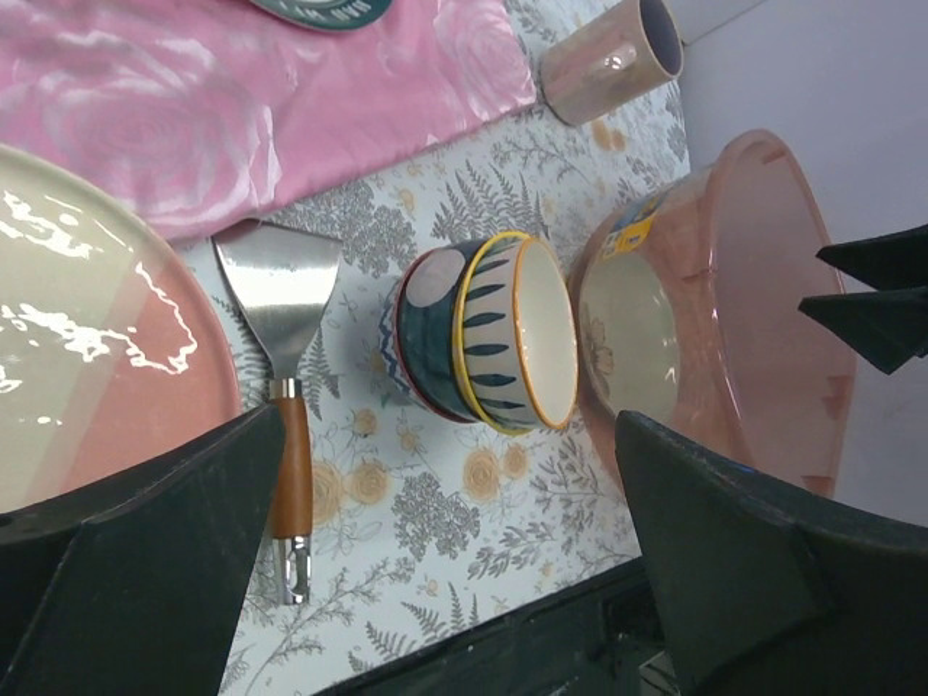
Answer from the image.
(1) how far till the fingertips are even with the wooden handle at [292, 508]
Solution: 0.050 m
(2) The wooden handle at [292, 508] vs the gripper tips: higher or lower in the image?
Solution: lower
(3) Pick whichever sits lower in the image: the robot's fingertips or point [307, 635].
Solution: point [307, 635]
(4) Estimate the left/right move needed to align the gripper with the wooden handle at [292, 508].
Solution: left: 0.086 m
